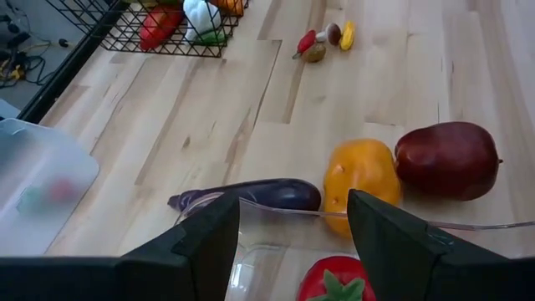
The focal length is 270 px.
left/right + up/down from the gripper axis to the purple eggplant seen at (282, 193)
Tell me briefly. Shift 0.2 centimetres to the right and 6.7 centimetres down.
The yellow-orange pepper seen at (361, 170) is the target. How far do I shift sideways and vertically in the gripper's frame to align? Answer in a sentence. Move the gripper 6.5 centimetres to the right and 3.5 centimetres down.
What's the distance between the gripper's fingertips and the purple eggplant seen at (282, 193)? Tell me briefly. Roughly 14.6 centimetres.
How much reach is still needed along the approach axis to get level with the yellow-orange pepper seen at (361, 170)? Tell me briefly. Still 10.8 centimetres.
